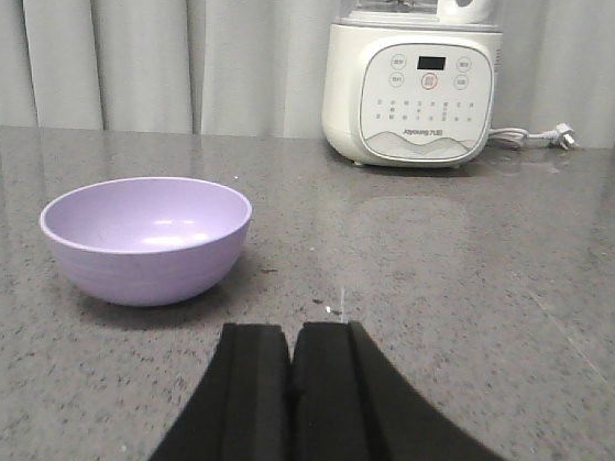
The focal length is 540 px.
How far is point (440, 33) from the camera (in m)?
0.596
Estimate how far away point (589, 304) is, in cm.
38.3
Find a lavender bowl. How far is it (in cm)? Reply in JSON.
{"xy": [149, 241], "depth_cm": 41.1}
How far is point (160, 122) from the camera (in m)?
0.805
